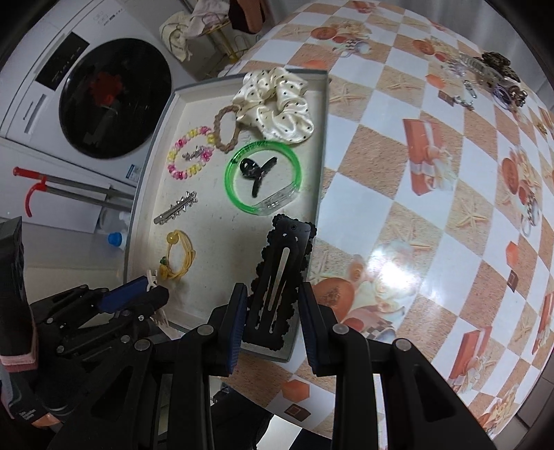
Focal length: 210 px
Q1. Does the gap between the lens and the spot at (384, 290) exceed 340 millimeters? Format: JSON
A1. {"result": false}

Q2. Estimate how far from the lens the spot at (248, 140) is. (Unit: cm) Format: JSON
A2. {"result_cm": 22.0}

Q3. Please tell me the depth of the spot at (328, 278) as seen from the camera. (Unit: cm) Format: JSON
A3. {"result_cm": 19.0}

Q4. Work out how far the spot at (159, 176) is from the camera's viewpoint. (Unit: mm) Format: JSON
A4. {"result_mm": 250}

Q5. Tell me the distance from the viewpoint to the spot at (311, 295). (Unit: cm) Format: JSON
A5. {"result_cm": 10.5}

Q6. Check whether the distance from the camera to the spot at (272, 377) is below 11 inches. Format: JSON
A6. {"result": true}

